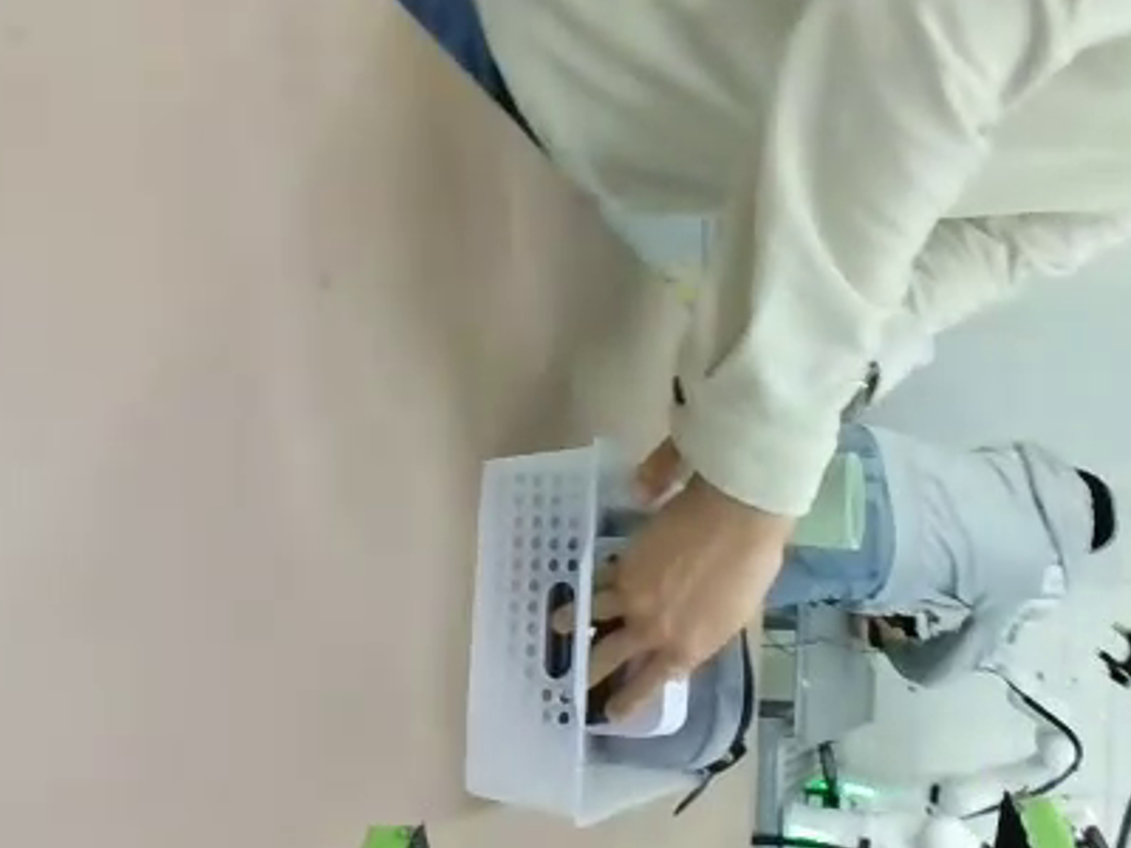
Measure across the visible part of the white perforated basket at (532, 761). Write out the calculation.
Physical size ≈ 21.6 cm
Edges: (509, 459), (589, 824)
Size in the image = sqrt((589 - 509)^2 + (824 - 459)^2) = 374 px
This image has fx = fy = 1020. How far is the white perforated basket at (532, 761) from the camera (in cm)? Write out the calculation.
Depth = focal length * physical size / size in the image = 1020 * 21.6 / 374 = 58.9 cm
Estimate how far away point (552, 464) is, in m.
0.57
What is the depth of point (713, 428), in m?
0.51
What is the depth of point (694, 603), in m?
0.56
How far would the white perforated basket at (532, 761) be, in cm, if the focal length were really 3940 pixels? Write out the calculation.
Depth = focal length * physical size / size in the image = 3940 * 21.6 / 374 = 227.6 cm
